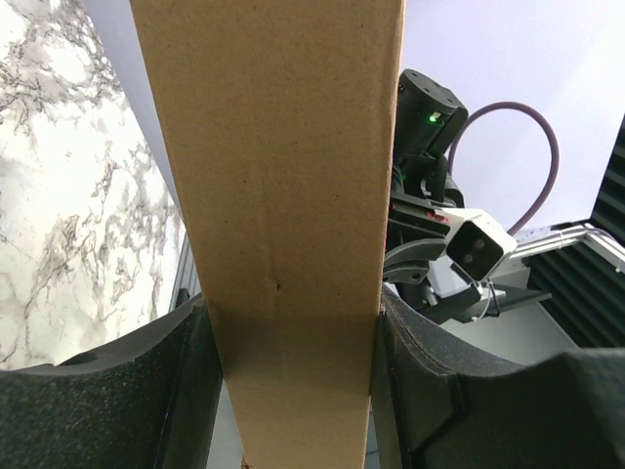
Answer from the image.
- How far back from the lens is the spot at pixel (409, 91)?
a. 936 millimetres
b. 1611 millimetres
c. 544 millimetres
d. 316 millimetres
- d
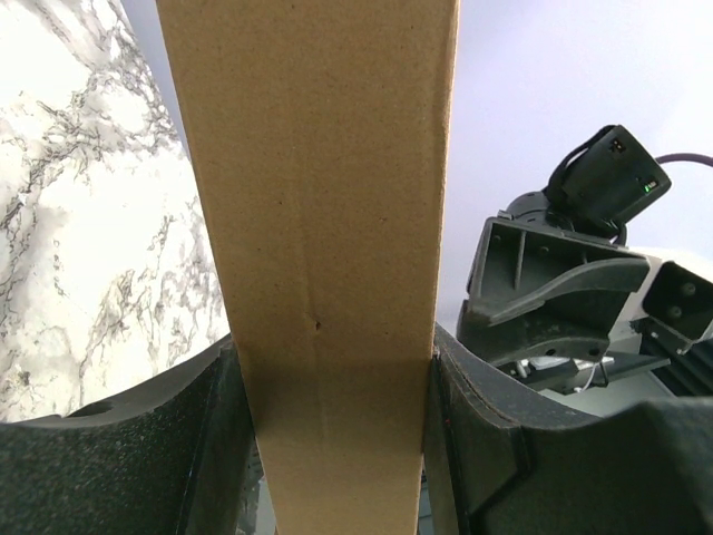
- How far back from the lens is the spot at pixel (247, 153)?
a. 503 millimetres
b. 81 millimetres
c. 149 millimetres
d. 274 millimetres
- b
